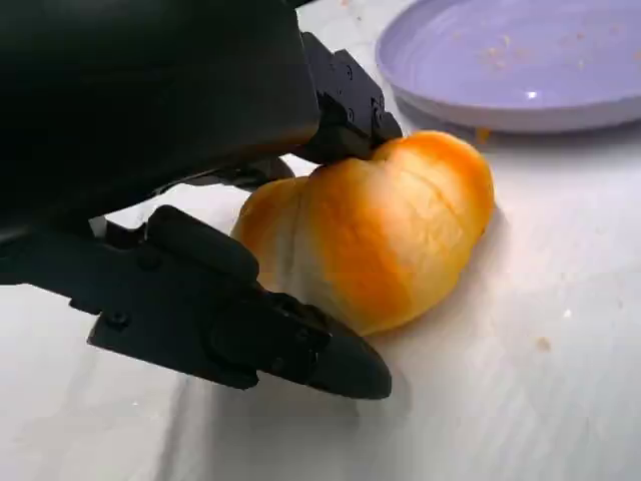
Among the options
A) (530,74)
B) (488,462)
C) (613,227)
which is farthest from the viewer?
(530,74)

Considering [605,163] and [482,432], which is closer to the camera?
[482,432]

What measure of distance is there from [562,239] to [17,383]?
0.866ft

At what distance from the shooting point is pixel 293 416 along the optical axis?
0.14 meters

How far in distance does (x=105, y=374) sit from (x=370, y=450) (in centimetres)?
13.2

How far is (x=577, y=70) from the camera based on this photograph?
0.21 m

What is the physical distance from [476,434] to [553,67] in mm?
206

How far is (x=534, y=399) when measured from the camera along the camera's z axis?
118 mm

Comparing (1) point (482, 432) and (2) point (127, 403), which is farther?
(2) point (127, 403)

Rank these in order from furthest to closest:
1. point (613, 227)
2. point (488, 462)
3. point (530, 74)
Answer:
point (530, 74)
point (613, 227)
point (488, 462)

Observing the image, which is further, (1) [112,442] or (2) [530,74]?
(2) [530,74]

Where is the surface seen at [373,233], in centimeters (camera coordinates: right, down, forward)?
(1.4, -0.2, 11.7)

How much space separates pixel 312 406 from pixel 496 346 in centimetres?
6.7

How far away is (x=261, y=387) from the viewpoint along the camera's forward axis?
0.15m

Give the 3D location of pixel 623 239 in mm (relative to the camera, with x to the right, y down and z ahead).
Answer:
(108, -1, 142)

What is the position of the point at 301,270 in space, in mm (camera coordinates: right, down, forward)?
(-8, 9, 127)

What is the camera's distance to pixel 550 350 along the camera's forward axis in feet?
0.41

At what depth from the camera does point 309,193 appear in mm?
127

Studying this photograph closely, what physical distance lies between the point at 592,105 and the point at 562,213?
0.153ft

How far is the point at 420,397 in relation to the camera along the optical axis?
0.425 ft

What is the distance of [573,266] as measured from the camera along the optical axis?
142mm

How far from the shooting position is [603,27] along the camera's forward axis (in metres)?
0.23

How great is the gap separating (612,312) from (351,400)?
9.1 centimetres
